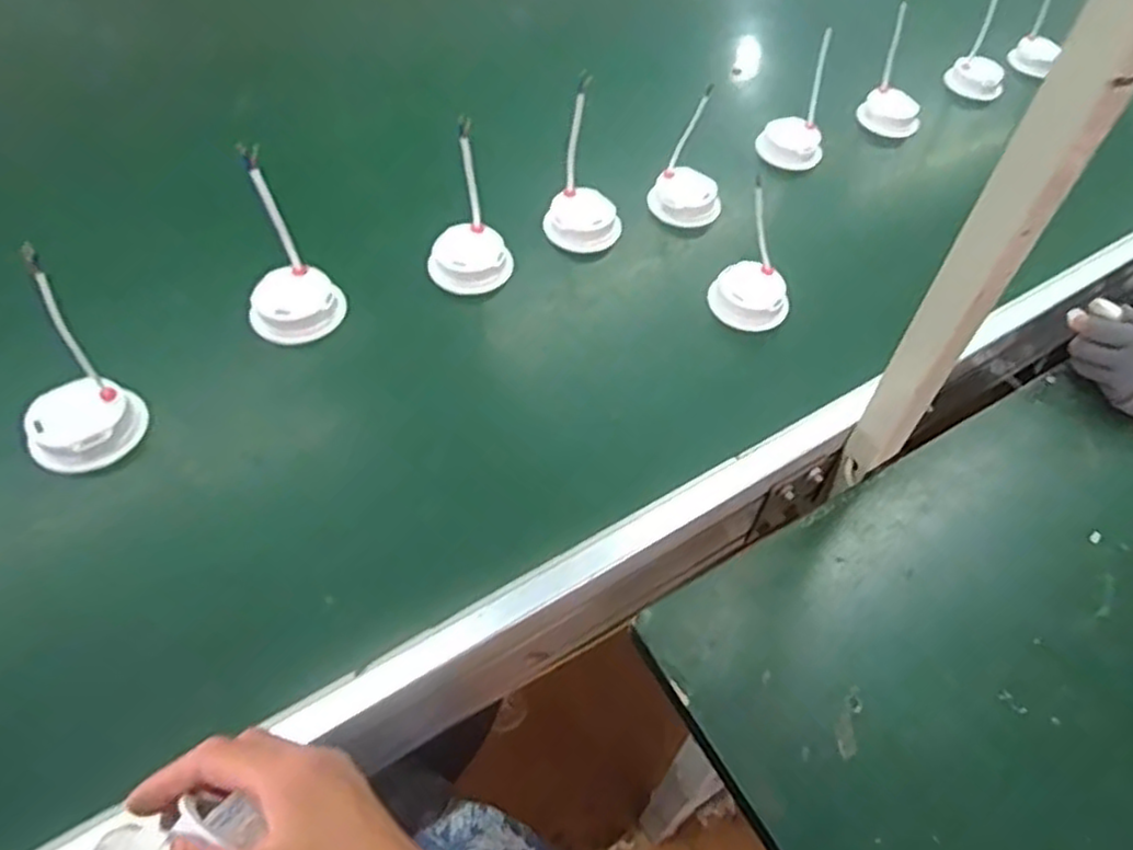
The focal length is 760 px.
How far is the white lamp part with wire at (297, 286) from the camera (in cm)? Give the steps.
Endpoints: (238, 145), (343, 320)
Actual size ~ 16.0 cm
Apparent size = sqrt((343 - 238)**2 + (320 - 145)**2) = 204 px
Depth = focal length * actual size / apparent size = 760 * 16.0 / 204 = 59.6 cm
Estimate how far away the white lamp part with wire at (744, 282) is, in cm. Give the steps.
Endpoints: (757, 179), (788, 314)
Actual size ~ 12.0 cm
Apparent size = sqrt((788 - 757)**2 + (314 - 179)**2) = 139 px
Depth = focal length * actual size / apparent size = 760 * 12.0 / 139 = 65.6 cm
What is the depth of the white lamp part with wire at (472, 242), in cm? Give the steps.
Endpoints: (460, 119), (510, 277)
Actual size ~ 14.1 cm
Apparent size = sqrt((510 - 460)**2 + (277 - 119)**2) = 166 px
Depth = focal length * actual size / apparent size = 760 * 14.1 / 166 = 64.6 cm
